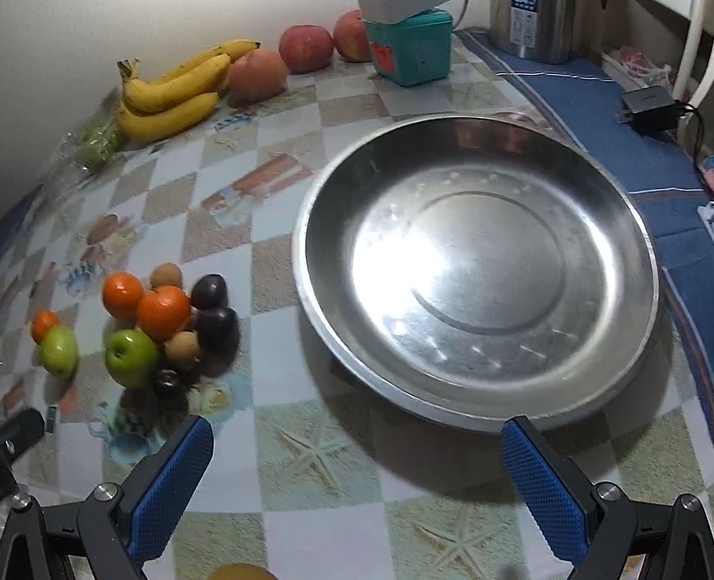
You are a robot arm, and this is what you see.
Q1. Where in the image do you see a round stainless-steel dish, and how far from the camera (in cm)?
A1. 474,294, 20.2 cm

